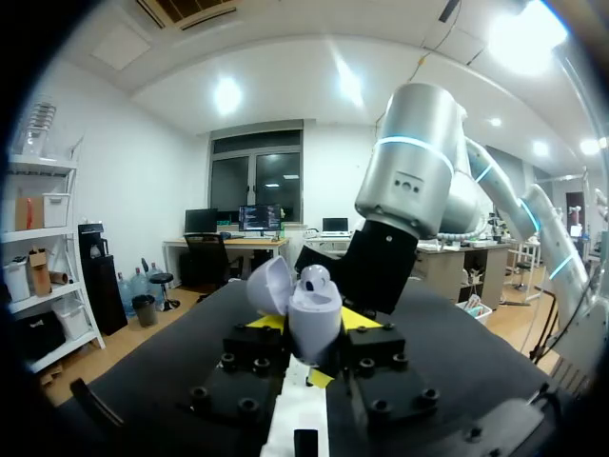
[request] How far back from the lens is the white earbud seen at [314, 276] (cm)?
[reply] 10.3 cm or so.
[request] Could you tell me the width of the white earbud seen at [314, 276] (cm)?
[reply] Approximately 1.5 cm.
